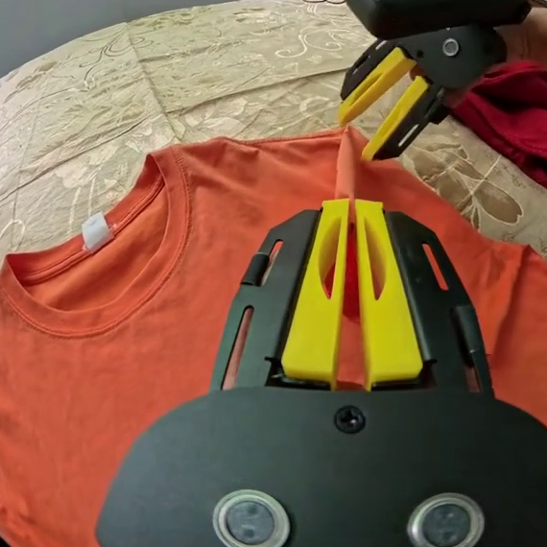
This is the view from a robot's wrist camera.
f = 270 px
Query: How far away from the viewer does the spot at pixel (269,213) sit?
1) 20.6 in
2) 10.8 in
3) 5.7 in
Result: 2
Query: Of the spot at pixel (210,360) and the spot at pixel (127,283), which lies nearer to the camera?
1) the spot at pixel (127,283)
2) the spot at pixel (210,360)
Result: 2
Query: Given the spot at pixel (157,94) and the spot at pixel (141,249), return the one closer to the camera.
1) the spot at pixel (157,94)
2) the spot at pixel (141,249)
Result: 2
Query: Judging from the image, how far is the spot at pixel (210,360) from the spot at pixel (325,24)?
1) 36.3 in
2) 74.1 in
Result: 1
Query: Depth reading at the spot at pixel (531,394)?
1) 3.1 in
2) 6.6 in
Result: 2
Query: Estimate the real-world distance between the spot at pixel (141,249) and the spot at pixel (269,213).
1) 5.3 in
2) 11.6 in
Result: 1
